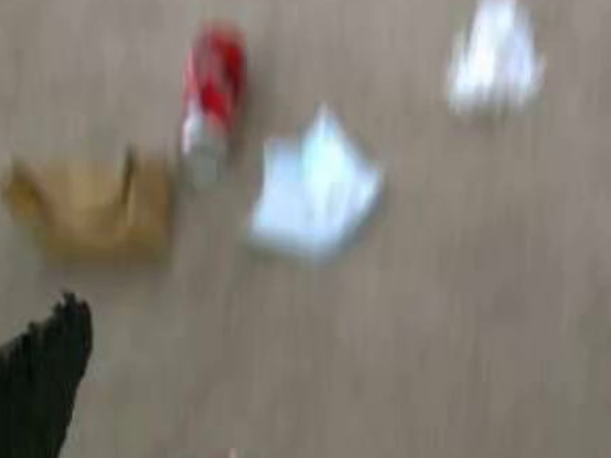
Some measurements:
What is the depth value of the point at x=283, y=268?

0.637 meters

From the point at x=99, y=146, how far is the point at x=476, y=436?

0.494 meters

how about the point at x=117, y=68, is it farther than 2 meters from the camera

no

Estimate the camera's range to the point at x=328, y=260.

0.628 meters

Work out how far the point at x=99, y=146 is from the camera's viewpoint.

0.784 meters

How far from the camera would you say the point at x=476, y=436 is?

0.514 meters

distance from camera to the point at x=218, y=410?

0.584 meters

